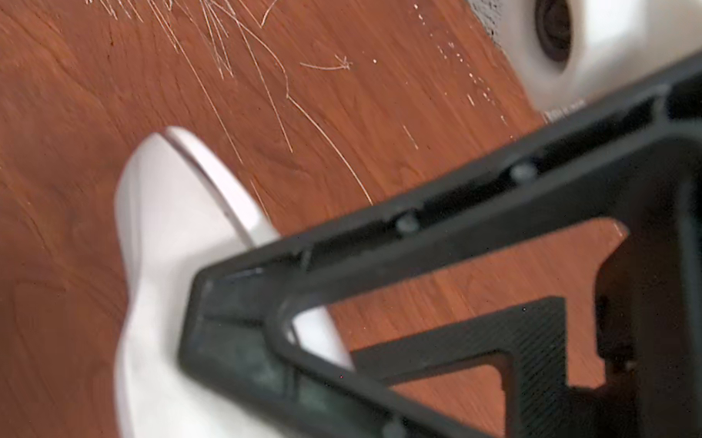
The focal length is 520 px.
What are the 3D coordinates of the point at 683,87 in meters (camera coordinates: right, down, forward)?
(0.040, -0.014, 0.069)

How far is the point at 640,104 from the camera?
6.9 cm

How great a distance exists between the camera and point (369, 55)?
0.427 metres

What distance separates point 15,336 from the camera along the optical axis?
21.7cm

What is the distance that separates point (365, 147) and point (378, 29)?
0.389ft

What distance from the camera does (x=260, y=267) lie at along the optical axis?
7.7 centimetres

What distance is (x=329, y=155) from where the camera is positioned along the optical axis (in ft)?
1.175

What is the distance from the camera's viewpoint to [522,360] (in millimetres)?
126

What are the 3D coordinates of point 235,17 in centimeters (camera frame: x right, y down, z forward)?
(-8.0, -12.6, 37.7)

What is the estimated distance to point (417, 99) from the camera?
1.410ft

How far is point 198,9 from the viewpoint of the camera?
1.194ft

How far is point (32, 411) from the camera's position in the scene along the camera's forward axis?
0.673 ft

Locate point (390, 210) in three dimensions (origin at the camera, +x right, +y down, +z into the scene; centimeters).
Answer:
(0.5, 0.0, 7.4)
